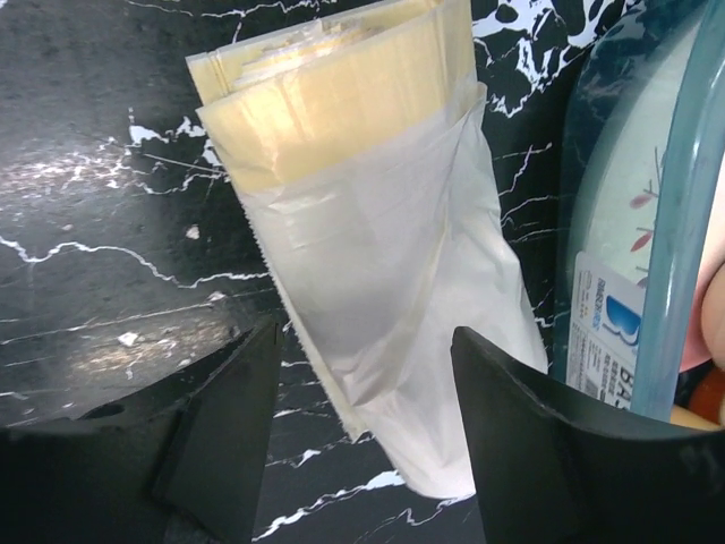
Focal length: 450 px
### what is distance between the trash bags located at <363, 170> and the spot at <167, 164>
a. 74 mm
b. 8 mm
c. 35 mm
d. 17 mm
a

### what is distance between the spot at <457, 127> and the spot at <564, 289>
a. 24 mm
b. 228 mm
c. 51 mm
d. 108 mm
d

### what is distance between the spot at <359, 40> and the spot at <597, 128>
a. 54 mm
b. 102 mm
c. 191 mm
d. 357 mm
b

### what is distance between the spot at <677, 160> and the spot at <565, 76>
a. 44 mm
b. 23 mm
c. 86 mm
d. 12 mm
c

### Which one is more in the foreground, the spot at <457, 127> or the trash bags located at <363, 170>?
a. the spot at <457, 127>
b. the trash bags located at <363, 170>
b

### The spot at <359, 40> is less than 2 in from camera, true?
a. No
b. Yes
a

